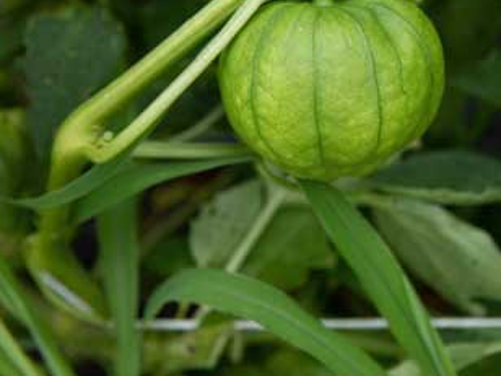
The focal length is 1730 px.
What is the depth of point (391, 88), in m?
0.334
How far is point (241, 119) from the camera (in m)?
0.342
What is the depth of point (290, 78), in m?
0.329
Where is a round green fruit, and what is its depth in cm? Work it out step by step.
Position in the image: (334, 82)
Edge pixels: (225, 106), (441, 57)
Apparent span = sqrt((441 - 225)^2 + (106 - 57)^2) = 221 px
Physical span ≈ 4.3 cm
Distance = focal length * physical span / apparent span = 1730 * 4.3 / 221 = 33.7 cm
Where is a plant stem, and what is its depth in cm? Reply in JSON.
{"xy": [222, 38], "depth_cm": 33.6}
